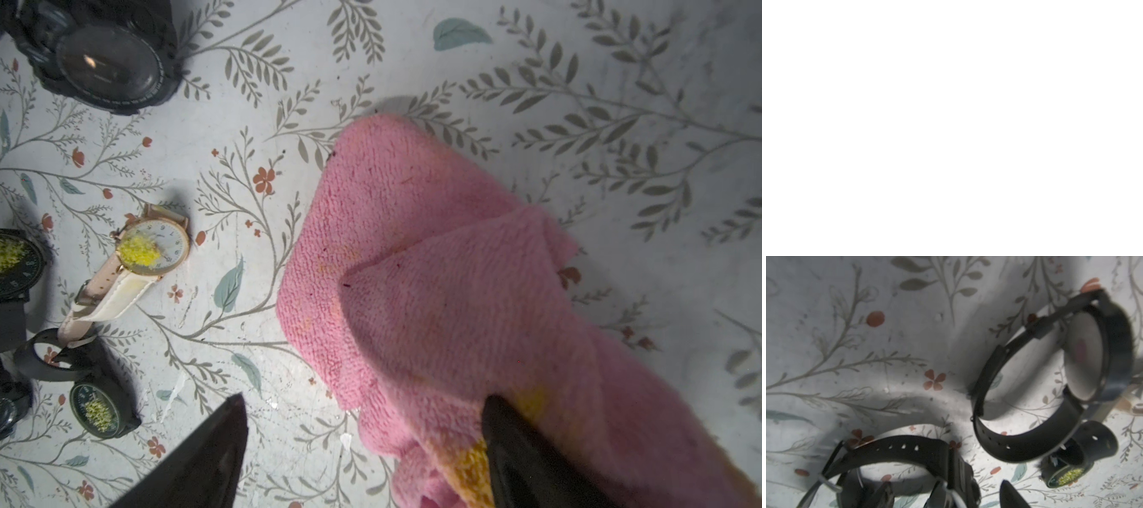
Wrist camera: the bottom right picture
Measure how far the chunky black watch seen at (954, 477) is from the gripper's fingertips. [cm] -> Around 1.5 cm to the chunky black watch seen at (954, 477).
